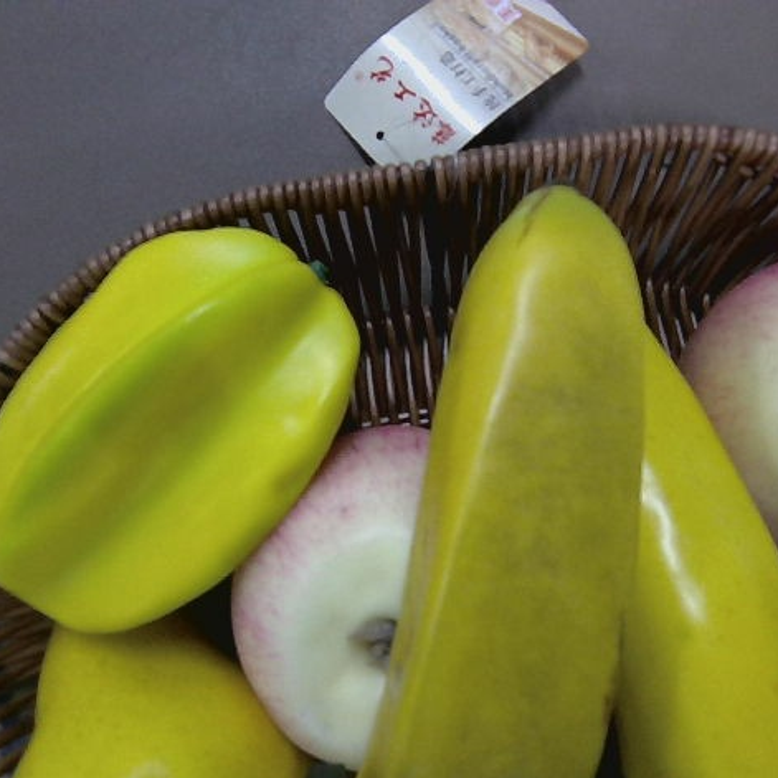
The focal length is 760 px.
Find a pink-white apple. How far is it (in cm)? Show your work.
Location: (317, 593)
Edges: (286, 733), (352, 433)
Span in the image = sqrt((352 - 286)**2 + (733 - 433)**2) = 307 px
True span ~ 6.8 cm
Distance = focal length * true span / span in the image = 760 * 6.8 / 307 = 16.8 cm
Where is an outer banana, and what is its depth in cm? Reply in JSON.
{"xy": [498, 697], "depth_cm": 12.7}
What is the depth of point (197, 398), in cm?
15.9
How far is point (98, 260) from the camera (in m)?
0.188
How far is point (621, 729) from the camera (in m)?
0.150
